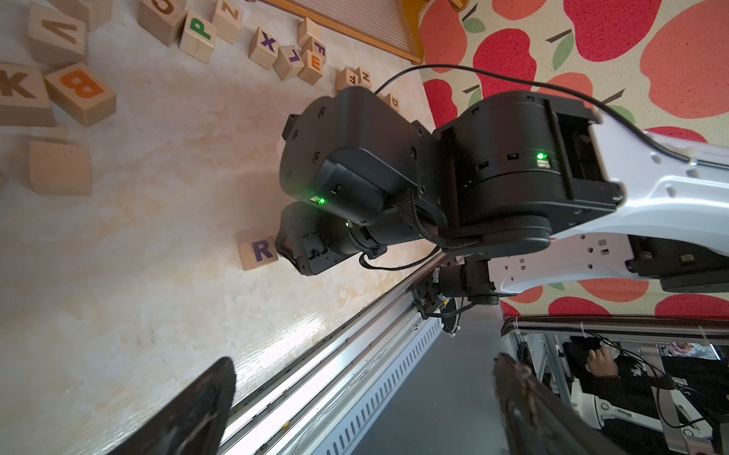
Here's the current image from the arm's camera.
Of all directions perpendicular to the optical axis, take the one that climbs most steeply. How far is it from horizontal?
47 degrees
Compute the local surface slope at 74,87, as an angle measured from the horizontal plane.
3 degrees
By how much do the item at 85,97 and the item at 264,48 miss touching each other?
17.6 cm
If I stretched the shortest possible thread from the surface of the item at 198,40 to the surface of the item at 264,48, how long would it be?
5.0 cm
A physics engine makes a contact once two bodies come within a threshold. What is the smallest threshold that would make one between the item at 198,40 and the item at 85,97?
10.2 cm
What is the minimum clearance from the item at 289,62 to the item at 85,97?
20.5 cm
